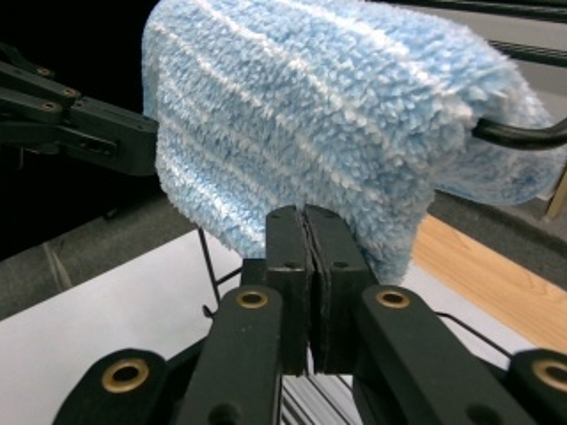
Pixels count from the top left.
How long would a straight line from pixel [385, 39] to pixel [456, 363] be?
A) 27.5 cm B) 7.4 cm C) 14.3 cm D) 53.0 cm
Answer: B
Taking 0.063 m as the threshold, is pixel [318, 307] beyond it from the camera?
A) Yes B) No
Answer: A
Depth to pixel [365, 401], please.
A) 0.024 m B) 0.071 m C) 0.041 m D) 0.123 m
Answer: B
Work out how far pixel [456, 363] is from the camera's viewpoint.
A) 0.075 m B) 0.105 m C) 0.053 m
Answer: C
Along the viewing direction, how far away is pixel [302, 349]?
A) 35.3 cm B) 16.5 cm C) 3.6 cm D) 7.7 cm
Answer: D
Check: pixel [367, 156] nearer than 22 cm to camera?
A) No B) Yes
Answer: B
